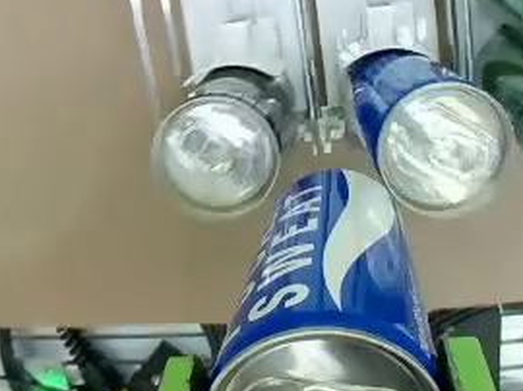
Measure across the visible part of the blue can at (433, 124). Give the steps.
Real size ≈ 5.1 cm
Opposite edges: (373, 156), (489, 95)
Apparent size = √((489 - 373)² + (156 - 95)²) = 131 px
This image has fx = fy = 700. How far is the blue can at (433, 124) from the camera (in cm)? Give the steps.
Distance = focal length × real size / apparent size = 700 × 5.1 / 131 = 27.3 cm
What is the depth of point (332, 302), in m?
0.14
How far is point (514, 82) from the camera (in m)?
0.30
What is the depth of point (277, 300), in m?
0.14
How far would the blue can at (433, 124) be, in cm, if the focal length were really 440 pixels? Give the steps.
Distance = focal length × real size / apparent size = 440 × 5.1 / 131 = 17.1 cm
